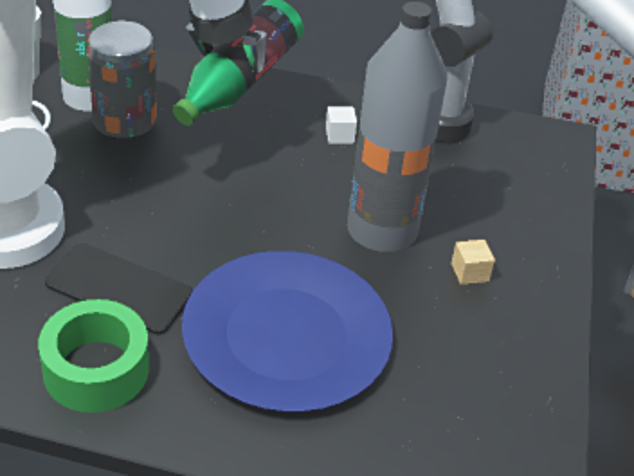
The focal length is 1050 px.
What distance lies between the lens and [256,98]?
1488mm

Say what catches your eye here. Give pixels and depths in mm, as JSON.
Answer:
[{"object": "phone", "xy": [119, 285], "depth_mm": 1195}, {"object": "block", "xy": [341, 125], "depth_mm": 1407}, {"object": "bottle", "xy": [235, 65], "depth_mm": 1252}, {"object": "jar", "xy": [123, 80], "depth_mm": 1328}]

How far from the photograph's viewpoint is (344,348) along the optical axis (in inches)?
45.71

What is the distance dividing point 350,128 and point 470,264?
284 mm

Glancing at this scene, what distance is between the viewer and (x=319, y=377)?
112.7 centimetres

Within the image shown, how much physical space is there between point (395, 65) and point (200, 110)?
0.257m

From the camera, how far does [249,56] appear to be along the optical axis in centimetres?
124.0

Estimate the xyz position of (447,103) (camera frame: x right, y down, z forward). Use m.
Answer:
(0.173, -0.179, 1.415)

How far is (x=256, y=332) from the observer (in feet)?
3.830

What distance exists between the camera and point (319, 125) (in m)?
1.453

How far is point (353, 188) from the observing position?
125.6cm

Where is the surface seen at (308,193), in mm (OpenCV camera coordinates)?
(-11, -57, 1348)

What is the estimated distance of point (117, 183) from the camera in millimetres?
1335
